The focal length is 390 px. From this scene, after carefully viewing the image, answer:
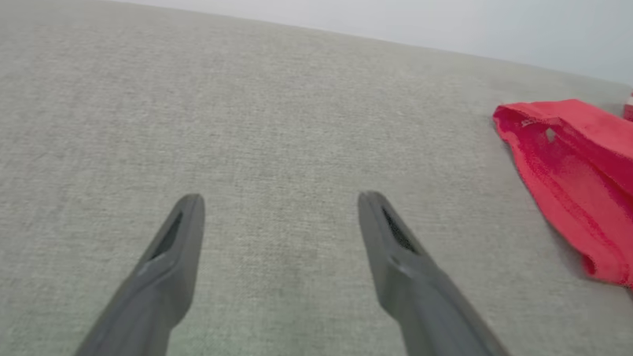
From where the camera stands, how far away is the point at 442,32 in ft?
1.858

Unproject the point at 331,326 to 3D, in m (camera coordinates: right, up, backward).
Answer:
(0.005, -0.057, -0.156)

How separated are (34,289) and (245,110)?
0.471 ft

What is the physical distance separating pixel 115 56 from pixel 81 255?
16.8 centimetres

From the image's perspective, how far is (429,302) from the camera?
76 mm

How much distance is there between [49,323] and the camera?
134 mm

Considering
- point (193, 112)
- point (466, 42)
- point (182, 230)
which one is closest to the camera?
point (182, 230)

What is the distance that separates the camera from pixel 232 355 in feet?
0.465

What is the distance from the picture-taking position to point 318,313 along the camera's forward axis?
0.518 feet

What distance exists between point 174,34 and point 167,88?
0.092m

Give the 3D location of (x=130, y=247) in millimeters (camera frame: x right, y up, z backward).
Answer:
(-78, -29, -159)

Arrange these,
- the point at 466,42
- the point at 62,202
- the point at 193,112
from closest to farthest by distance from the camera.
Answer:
the point at 62,202
the point at 193,112
the point at 466,42

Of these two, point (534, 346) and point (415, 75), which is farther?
point (415, 75)

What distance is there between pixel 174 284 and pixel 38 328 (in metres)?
0.095

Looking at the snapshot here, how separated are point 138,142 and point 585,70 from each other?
27.81 inches

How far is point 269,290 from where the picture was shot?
159mm

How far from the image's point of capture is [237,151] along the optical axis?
0.209m

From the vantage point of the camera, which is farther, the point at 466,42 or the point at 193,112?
the point at 466,42

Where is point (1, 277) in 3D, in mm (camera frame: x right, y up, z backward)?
(-121, -39, -140)

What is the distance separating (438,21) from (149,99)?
46.3 cm

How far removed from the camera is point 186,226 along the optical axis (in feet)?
0.290

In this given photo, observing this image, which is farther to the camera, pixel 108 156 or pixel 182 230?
pixel 108 156

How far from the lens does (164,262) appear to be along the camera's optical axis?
0.078m
